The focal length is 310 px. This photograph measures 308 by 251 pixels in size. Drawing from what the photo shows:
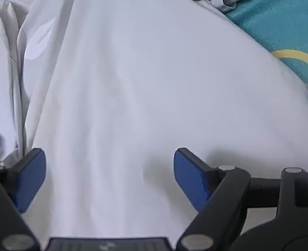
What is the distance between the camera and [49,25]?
0.36 meters

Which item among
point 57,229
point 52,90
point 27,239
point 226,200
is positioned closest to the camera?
point 27,239

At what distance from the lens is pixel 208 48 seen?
0.21m

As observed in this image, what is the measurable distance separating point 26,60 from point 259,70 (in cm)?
30.6

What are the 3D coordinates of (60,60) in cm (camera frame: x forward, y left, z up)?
(29.7, 9.5, 6.6)

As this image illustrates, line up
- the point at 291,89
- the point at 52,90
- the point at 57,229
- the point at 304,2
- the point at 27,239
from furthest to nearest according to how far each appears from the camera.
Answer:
the point at 52,90 → the point at 57,229 → the point at 304,2 → the point at 291,89 → the point at 27,239

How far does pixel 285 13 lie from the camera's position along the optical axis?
209mm

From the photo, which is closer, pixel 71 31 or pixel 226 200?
pixel 226 200

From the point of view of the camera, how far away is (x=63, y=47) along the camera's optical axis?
304 mm

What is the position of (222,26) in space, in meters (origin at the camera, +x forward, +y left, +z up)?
(0.199, -0.048, 0.066)

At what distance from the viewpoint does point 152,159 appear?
0.21 meters

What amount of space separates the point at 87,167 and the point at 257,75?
0.14 m

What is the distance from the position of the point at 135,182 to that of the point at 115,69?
0.340 ft

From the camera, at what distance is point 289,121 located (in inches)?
6.00

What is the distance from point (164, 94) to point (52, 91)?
119 mm

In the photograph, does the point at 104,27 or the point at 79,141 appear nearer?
the point at 79,141

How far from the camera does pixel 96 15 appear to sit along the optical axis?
0.985 ft

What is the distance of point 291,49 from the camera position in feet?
0.65

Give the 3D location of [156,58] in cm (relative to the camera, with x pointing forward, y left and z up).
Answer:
(24.0, -0.2, 5.3)

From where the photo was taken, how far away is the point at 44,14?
387 millimetres

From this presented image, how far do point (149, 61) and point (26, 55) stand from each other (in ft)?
0.71

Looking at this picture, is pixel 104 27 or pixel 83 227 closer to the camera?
pixel 83 227

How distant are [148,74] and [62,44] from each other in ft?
0.41
